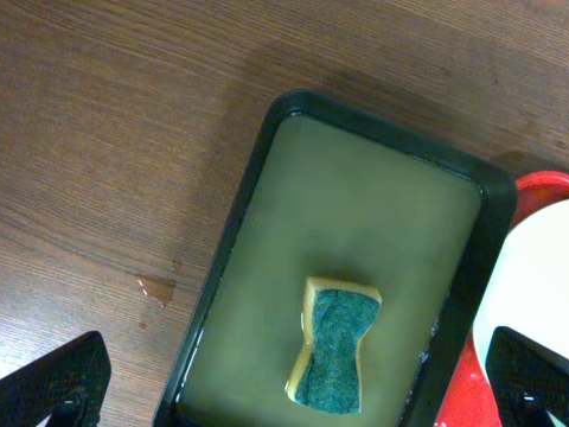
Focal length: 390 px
[request] How much reach is still needed along the approach axis to get level with the red tray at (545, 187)?
[reply] 0.218m
[request] You're trying to reach the red tray. Move left or right?
[reply] right
[request] Sideways distance, fingertips to the sponge?
[reply] 0.029m to the right
[request] How much further along its pointing direction must the tool tip go to reach the level of the sponge?
[reply] 0.150m
